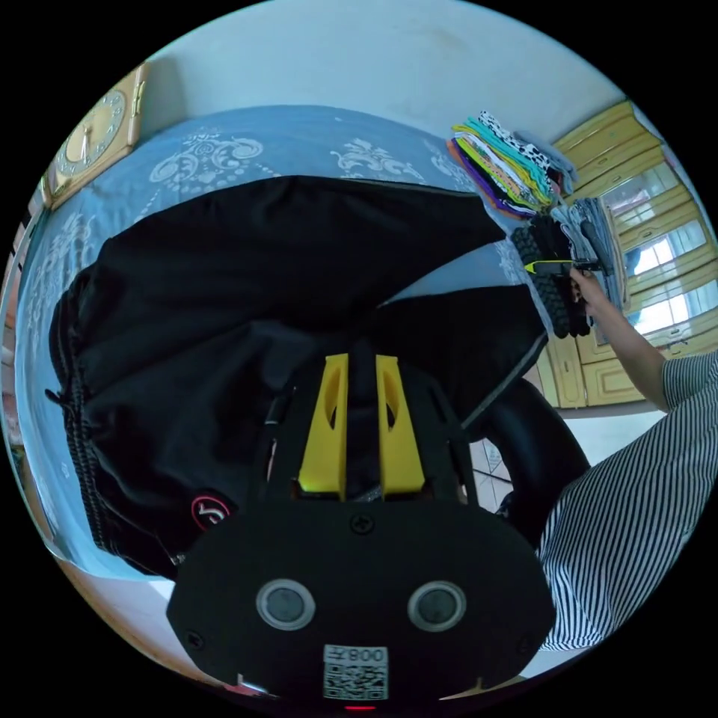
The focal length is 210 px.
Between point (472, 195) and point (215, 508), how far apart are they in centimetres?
135.9

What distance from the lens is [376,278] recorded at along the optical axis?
0.433 meters

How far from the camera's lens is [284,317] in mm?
340

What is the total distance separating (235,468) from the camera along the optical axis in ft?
0.845

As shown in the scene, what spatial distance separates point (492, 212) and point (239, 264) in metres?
1.183

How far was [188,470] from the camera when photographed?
0.229 metres

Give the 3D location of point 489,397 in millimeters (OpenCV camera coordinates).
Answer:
(328, 86, 480)

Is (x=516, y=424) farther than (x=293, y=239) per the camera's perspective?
Yes

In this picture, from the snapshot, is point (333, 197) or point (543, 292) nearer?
point (333, 197)

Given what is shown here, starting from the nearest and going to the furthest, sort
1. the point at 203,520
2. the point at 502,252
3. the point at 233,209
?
the point at 203,520 → the point at 233,209 → the point at 502,252

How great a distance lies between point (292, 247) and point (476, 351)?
19.31 inches

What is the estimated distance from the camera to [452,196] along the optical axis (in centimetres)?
64.4

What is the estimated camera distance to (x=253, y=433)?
280mm

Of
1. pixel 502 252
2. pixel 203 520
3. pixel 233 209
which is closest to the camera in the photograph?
pixel 203 520

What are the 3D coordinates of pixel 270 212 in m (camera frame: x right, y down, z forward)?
(-0.202, -0.332, 0.366)

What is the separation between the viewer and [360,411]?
0.348 meters

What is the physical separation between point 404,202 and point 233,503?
2.704 ft

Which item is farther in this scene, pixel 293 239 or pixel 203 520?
pixel 293 239

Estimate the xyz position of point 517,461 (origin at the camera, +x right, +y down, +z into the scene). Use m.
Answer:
(0.513, 0.319, 0.535)

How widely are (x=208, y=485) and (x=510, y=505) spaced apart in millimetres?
822

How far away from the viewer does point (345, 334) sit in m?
0.368

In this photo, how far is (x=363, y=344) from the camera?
0.375 metres

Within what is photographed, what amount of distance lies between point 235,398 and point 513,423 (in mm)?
748
